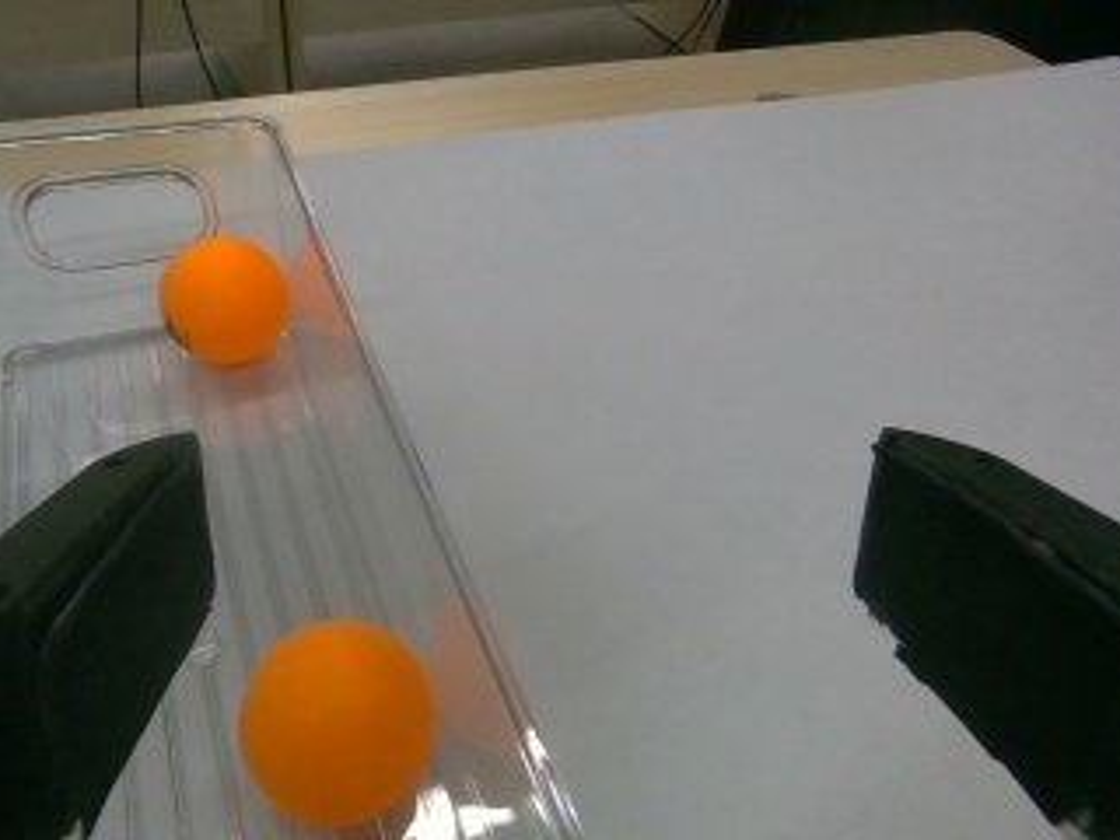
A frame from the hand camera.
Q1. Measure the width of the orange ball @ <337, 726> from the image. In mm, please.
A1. 39 mm.

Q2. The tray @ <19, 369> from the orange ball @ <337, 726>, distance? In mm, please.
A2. 172 mm.

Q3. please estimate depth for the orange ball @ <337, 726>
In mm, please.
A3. 147 mm.

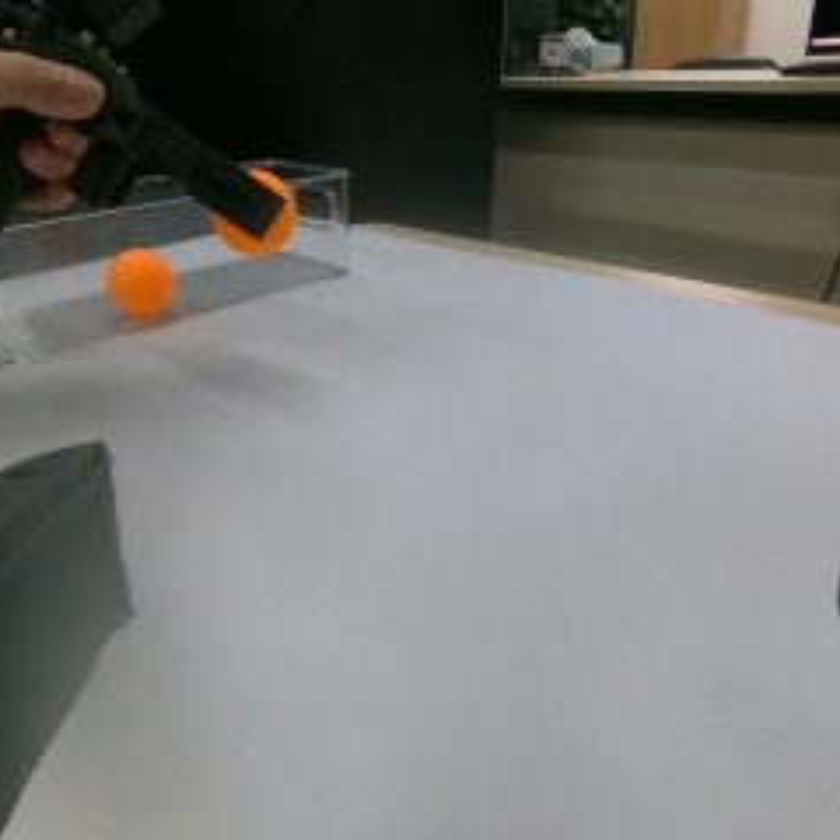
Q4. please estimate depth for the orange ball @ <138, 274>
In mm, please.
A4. 441 mm.

